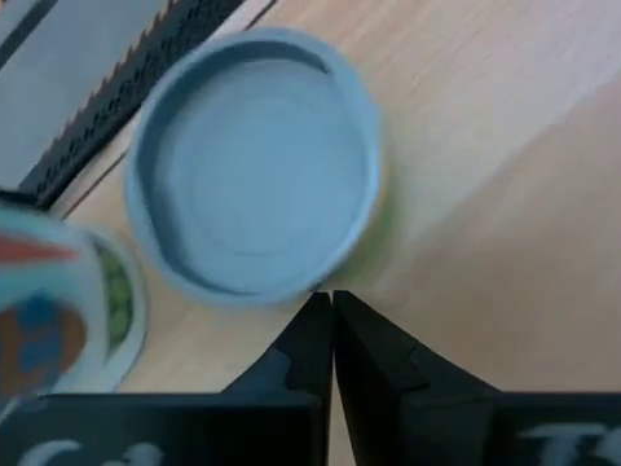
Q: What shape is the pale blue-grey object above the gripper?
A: It is round, with a raised rim around a flat middle.
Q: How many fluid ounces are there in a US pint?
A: 16 fluid ounces
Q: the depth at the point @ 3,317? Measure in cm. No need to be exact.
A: 9
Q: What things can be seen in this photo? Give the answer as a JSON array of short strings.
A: ["round lid or shallow dish", "container with a colourful printed design", "dark strip with a jagged edge", "wooden-looking surface", "black gripper fingers"]
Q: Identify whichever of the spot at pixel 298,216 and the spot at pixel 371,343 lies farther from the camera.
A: spot at pixel 298,216
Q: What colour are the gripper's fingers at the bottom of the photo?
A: Black
